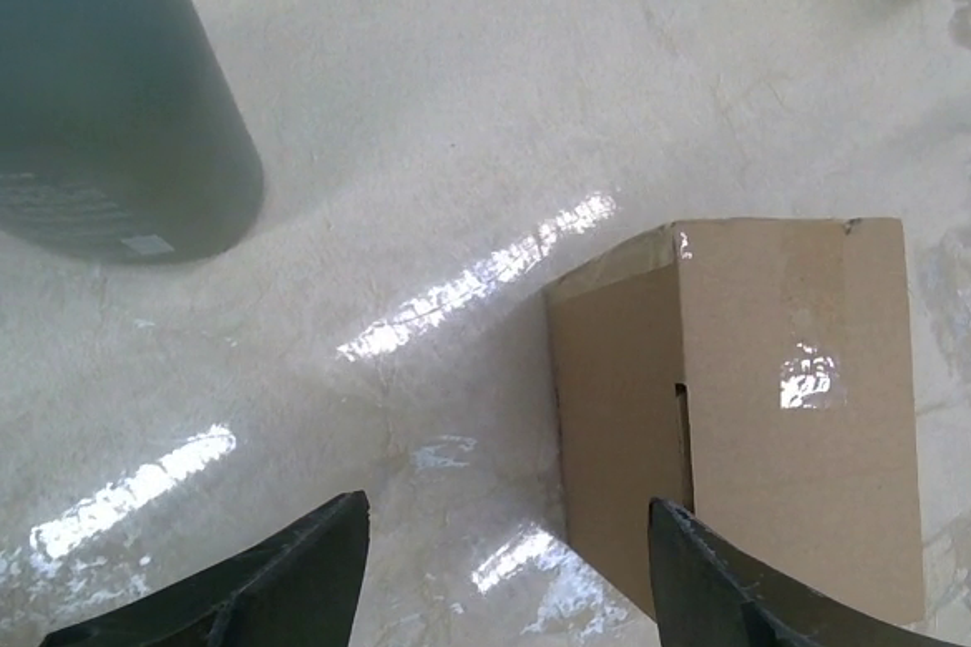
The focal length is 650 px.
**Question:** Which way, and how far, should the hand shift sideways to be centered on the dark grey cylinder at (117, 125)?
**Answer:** 0.071m left

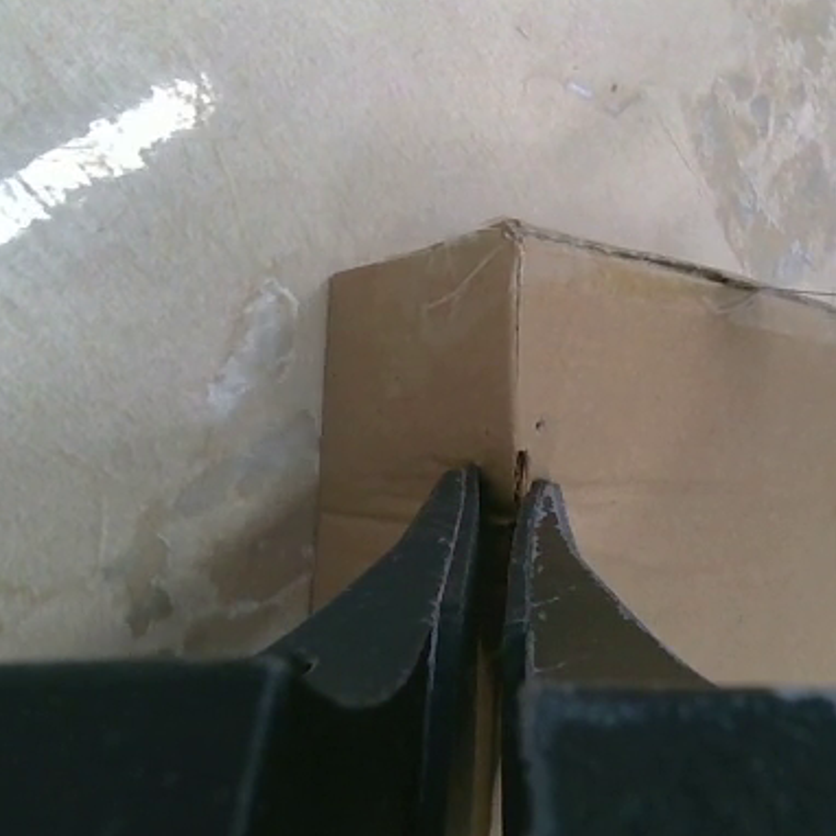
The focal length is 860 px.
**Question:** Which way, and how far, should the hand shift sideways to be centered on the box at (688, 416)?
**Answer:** 0.036m right

